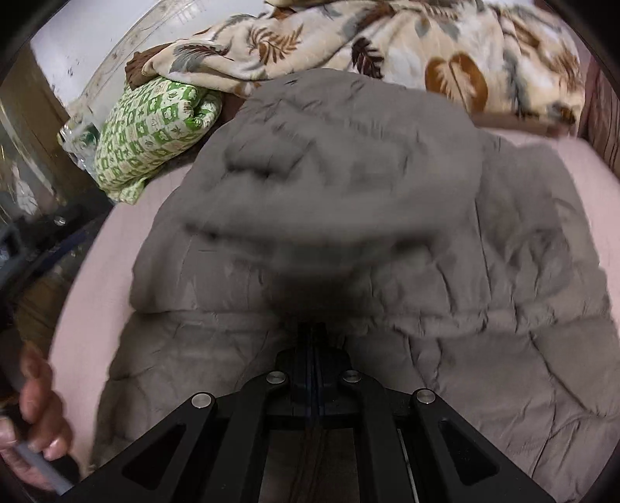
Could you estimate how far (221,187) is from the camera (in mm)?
158

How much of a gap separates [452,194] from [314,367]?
116 mm

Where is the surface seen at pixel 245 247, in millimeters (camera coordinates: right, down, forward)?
(-39, -13, 148)

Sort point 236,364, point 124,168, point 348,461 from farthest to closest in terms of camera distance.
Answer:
point 124,168
point 236,364
point 348,461

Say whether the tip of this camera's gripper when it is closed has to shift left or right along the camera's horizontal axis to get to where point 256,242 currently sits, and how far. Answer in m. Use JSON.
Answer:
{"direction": "left", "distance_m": 0.032}

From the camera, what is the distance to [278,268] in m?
0.138

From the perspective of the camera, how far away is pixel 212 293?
156mm

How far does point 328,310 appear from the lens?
0.134 m

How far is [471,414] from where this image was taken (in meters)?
0.090

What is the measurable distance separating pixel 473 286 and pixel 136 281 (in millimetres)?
293

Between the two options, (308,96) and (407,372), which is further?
(308,96)

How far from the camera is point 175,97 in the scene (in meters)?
0.305

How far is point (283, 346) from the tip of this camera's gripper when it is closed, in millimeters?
37

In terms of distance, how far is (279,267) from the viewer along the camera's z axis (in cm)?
13.8

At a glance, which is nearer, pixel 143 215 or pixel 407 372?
pixel 407 372

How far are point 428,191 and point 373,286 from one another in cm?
6.1

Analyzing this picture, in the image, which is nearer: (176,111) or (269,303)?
(269,303)

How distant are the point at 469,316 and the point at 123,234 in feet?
2.070

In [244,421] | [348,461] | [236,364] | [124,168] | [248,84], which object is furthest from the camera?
[124,168]

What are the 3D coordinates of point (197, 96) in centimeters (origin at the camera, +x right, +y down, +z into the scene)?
(-20.5, -32.3, 32.9)

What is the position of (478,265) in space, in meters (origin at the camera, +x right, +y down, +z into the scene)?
(0.097, -0.001, 0.109)

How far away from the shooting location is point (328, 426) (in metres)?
0.065

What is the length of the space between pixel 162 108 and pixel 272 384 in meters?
0.489

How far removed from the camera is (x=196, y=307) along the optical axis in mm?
161

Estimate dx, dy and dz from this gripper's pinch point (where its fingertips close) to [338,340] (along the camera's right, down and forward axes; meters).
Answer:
(0.018, 0.009, 0.011)

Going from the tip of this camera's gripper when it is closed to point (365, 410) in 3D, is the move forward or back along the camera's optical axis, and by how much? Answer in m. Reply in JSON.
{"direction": "back", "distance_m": 0.070}

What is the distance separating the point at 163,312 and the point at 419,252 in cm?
22.3
